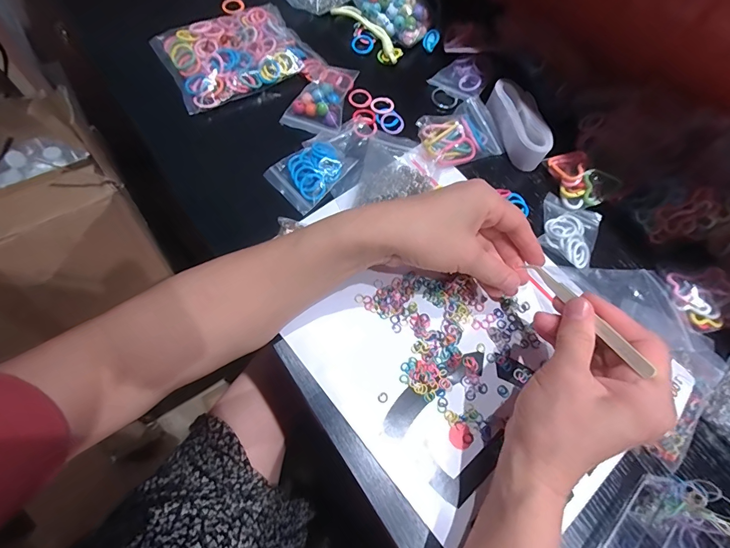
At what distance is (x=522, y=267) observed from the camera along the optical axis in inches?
12.85

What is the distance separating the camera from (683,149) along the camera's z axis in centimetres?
38.3

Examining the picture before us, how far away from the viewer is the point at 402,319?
13.30 inches

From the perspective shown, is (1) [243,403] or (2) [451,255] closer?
(2) [451,255]

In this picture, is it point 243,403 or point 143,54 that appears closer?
point 243,403

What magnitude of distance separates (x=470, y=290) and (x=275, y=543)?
0.423 m

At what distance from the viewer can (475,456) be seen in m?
0.303

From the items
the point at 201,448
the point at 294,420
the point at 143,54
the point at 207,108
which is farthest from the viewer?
the point at 143,54

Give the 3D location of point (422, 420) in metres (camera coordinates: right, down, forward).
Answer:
(0.046, 0.117, 0.309)

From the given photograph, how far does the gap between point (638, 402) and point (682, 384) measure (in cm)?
14.1

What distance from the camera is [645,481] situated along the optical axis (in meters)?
0.306

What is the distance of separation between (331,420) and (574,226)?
0.948ft

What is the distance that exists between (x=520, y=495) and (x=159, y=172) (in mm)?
1032

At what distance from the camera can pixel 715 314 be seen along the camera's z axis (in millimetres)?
350

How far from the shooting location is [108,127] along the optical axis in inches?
31.79

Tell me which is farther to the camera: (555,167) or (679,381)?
(555,167)

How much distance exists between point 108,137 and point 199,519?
77.4 centimetres

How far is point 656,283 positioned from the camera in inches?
14.49

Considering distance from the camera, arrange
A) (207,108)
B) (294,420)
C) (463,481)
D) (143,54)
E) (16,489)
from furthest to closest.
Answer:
(143,54) > (294,420) > (207,108) > (463,481) > (16,489)

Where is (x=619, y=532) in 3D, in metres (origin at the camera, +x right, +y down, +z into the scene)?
(0.192, 0.195, 0.293)

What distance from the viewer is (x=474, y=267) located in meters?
0.286

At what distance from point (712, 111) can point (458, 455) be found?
41.0 cm

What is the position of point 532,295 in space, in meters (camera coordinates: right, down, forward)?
(0.154, 0.020, 0.356)
